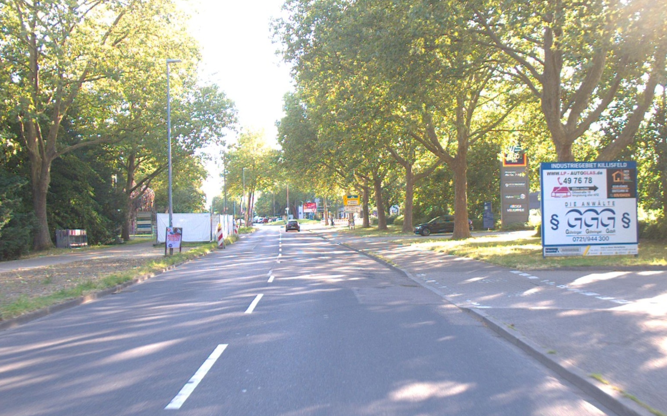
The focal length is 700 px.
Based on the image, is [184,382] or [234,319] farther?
[234,319]

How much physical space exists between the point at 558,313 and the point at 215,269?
16217 millimetres

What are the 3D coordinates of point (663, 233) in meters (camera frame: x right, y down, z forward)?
(14.97, 1.11, 31.23)

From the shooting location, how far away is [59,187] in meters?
45.9

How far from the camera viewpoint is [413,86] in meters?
27.8

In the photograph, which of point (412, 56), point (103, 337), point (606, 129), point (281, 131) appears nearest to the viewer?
point (103, 337)

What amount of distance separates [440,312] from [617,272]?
7.78 m

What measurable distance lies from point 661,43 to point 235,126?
44438 mm

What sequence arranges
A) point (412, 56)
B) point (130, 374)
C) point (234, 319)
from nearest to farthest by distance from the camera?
point (130, 374)
point (234, 319)
point (412, 56)

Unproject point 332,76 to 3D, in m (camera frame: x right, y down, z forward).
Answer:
(-0.03, -7.17, 39.90)

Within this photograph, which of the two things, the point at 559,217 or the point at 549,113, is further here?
the point at 549,113

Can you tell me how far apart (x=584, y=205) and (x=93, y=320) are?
50.7ft

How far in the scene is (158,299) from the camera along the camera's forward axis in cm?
1533

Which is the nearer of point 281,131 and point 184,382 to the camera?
point 184,382

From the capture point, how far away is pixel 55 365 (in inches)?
316

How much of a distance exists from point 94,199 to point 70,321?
34.9 m

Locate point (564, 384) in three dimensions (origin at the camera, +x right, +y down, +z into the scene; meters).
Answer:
(2.26, 1.65, 6.78)

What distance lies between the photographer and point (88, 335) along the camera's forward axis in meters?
10.2

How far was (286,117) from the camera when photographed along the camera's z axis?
72.5 meters

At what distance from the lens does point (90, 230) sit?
44391mm

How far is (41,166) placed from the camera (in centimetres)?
3904

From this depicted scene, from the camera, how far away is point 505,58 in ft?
95.1

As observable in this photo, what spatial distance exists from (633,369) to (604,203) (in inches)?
628
